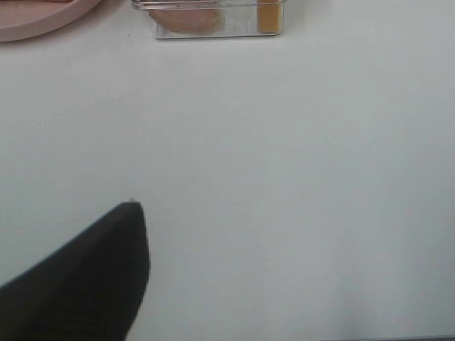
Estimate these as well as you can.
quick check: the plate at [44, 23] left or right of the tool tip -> left
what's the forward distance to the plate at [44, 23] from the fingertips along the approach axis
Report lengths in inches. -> 13.4 inches
